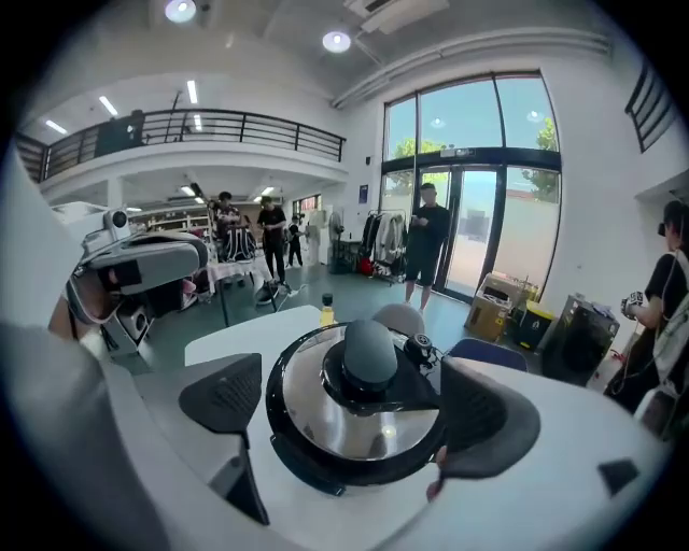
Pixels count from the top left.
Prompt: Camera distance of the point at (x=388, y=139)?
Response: Seen from the camera, the point at (x=388, y=139) lies at a depth of 3865 millimeters.

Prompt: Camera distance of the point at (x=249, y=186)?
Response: Seen from the camera, the point at (x=249, y=186) lies at a depth of 5676 millimeters.

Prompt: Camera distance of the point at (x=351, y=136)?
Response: Seen from the camera, the point at (x=351, y=136) lies at a depth of 4489 millimeters.

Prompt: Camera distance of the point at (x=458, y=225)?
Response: Seen from the camera, the point at (x=458, y=225) lies at a depth of 3082 millimeters.

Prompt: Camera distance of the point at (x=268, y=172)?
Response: Seen from the camera, the point at (x=268, y=172) lies at a depth of 4491 millimeters.

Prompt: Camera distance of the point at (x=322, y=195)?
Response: Seen from the camera, the point at (x=322, y=195) lies at a depth of 6343 millimeters.

